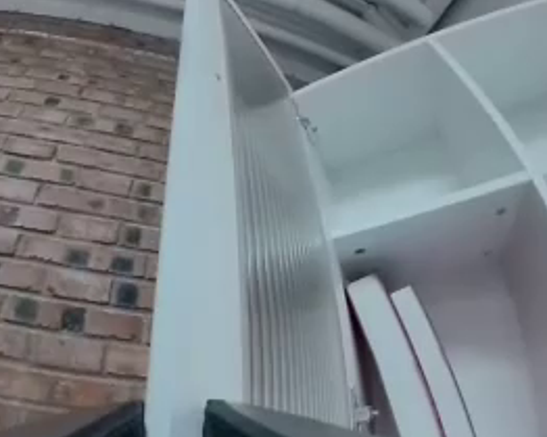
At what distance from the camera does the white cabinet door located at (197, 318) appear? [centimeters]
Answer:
It's roughly 11.6cm from the lens.
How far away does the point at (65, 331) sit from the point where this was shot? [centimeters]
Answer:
I'd estimate 41.2cm.
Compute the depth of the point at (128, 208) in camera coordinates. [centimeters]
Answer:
Looks like 59.5cm.
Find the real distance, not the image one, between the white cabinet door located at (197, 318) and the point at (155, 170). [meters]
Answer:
Roughly 0.632m.
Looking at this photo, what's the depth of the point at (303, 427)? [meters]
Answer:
It's about 0.083m away.
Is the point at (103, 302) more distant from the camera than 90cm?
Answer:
nope
